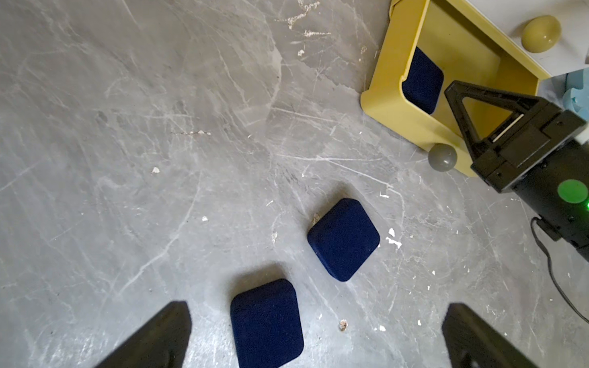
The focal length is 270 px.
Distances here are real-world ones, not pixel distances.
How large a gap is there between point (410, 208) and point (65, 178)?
313mm

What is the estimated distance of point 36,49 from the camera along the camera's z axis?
0.185m

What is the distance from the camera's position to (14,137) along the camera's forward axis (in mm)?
183

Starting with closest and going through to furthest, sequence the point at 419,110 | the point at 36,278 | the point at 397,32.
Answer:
the point at 36,278, the point at 419,110, the point at 397,32

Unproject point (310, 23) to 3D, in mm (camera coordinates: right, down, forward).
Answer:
(16, -149, 256)

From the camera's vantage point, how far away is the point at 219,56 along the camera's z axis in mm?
226

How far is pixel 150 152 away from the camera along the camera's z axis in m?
0.210

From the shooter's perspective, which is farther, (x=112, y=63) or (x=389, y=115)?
(x=389, y=115)

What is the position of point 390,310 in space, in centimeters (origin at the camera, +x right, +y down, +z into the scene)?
(10.6, 12.9, 29.8)

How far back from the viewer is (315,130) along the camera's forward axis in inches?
10.28

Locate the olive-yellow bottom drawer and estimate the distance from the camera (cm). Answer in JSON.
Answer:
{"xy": [383, 106], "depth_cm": 25.2}

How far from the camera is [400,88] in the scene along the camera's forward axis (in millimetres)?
226

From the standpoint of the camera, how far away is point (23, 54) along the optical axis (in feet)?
0.599

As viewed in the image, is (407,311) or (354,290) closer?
(354,290)

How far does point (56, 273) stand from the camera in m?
0.193

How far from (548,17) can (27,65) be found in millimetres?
411

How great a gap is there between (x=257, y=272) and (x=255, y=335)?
45 millimetres

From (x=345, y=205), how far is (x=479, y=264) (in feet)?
0.787
